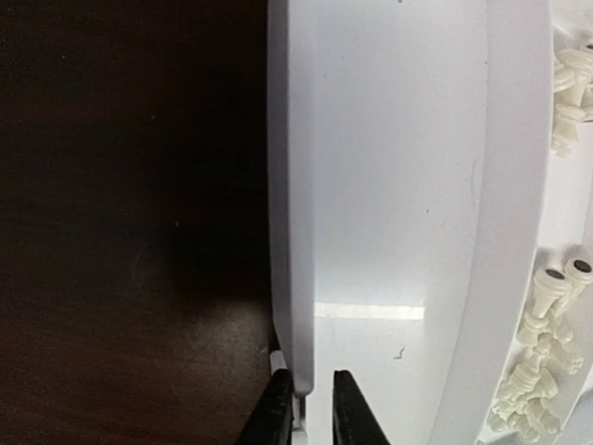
In its own frame, the gripper should go toward the white tray seen at <421, 193> by 0.04 metres right and 0.04 metres up.
Projected onto the approach axis, the distance from the fingertips to the white tray seen at <421, 193> comes to 0.05 metres.
